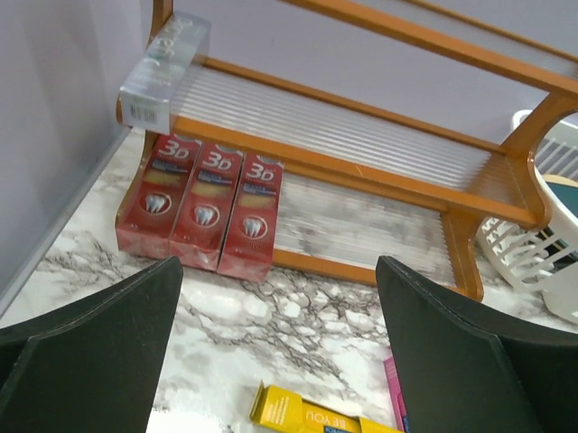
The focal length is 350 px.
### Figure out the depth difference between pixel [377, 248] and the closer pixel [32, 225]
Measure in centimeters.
11.7

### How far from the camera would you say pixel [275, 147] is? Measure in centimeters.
36.9

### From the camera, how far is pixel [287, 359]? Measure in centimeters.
40.1

